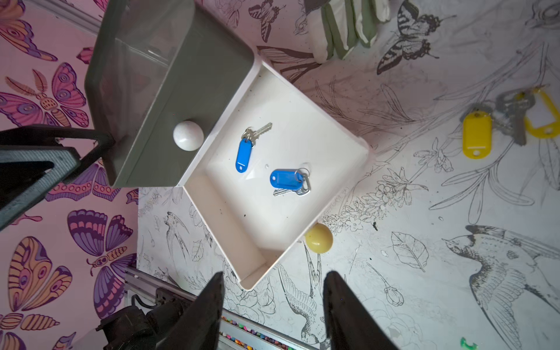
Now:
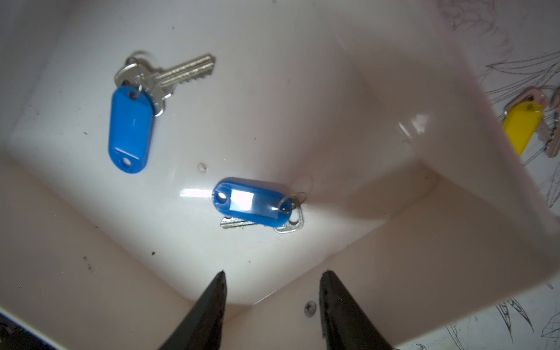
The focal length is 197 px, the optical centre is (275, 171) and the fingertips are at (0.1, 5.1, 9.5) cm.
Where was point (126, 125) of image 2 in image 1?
[242, 152]
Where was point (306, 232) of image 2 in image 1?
[312, 194]
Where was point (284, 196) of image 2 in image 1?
[299, 173]
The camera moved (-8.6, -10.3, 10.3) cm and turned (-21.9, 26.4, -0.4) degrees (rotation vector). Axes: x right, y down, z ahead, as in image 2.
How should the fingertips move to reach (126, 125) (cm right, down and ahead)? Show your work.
Match in image 1: (242, 152)
Lens distortion: small
Without the rotation = (242, 152) rotated by (21.9, -26.4, 0.4) degrees = (118, 51)
Disparity in y = 51 - 125 = -74 px
Pixels from centre = 51 - 171 = -120 px
Depth = (focal length × move down - pixels from centre × move ahead) / disparity = (197 × (-10.3) - (-120) × 10.3) / (-74) = (-2029.1 - (-1236)) / (-74) = -793.1 / (-74) = 10.7 cm
Right of the camera ≈ -8.1 cm
Down from the camera ≈ -2.3 cm
Offset = (right, down, depth) - fingertips = (-8.1, -2.3, 10.7) - (0.1, 5.1, 9.5) = (-8.2, -7.4, 1.2) cm
Is that point where the fingertips would close? no
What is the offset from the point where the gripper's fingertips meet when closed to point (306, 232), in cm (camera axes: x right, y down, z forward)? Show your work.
Match in image 1: (312, 194)
Lens distortion: small
Without the rotation = (312, 194) rotated by (21.9, -26.4, 0.4) degrees = (218, 115)
Disparity in y = 115 - 232 = -117 px
Pixels from centre = 115 - 171 = -56 px
Depth = (focal length × move down - pixels from centre × move ahead) / disparity = (197 × (-10.3) - (-56) × 10.3) / (-117) = (-2029.1 - (-576.8)) / (-117) = -1452.3 / (-117) = 12.4 cm
Right of the camera ≈ 2.0 cm
Down from the camera ≈ 3.6 cm
Offset = (right, down, depth) - fingertips = (2.0, 3.6, 12.4) - (0.1, 5.1, 9.5) = (1.9, -1.5, 2.9) cm
Is that point where the fingertips would close? no
